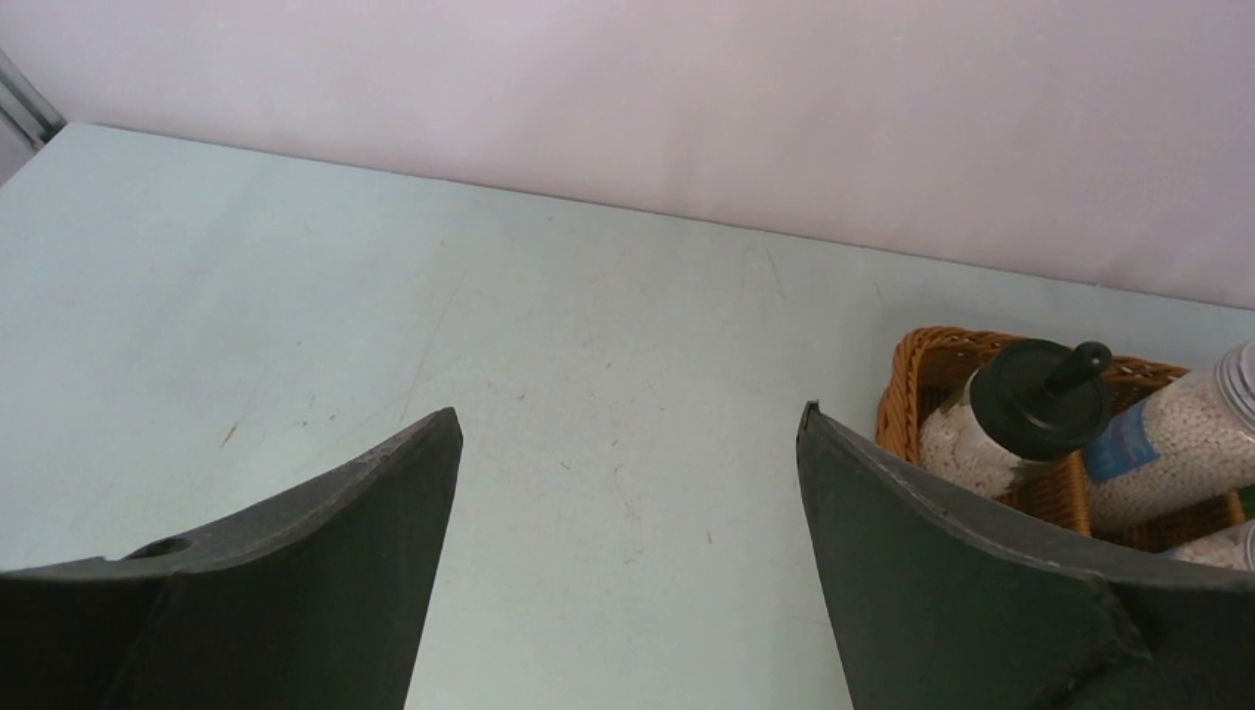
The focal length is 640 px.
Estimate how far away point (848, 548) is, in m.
0.11
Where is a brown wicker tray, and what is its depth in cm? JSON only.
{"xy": [939, 354], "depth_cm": 42.0}
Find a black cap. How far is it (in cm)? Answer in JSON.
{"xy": [1039, 392], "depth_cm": 32.6}
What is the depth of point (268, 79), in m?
0.53
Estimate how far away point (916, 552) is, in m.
0.09
